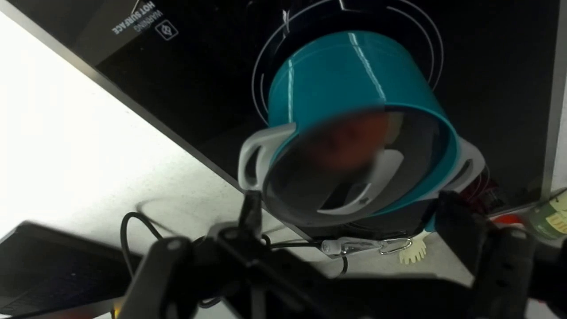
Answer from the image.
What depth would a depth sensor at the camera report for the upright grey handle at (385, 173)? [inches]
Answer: 7.7 in.
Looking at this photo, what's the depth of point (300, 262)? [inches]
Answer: 3.7 in.
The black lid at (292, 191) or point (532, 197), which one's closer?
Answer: The black lid at (292, 191).
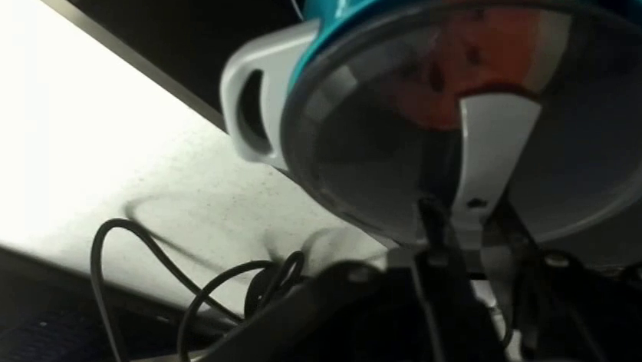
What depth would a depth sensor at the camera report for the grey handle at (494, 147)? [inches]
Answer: 5.6 in.
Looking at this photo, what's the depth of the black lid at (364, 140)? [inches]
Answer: 6.0 in.
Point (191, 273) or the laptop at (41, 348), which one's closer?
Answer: Point (191, 273).
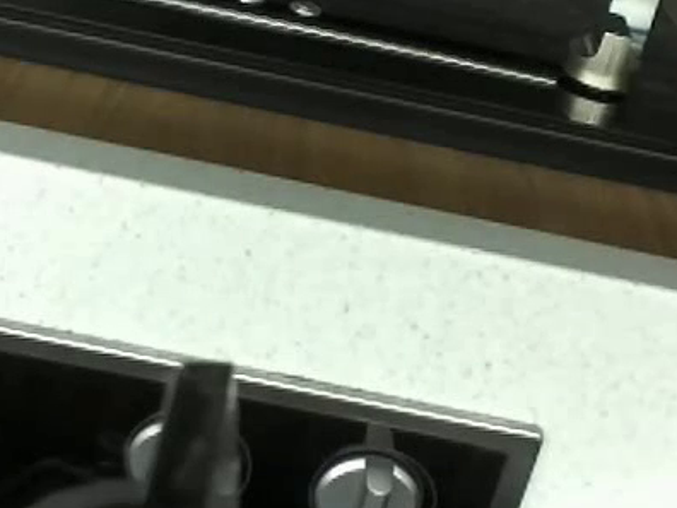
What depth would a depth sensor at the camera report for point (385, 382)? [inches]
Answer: 19.0 in.
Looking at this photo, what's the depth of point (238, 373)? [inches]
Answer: 19.0 in.
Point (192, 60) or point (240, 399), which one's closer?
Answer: Point (240, 399).
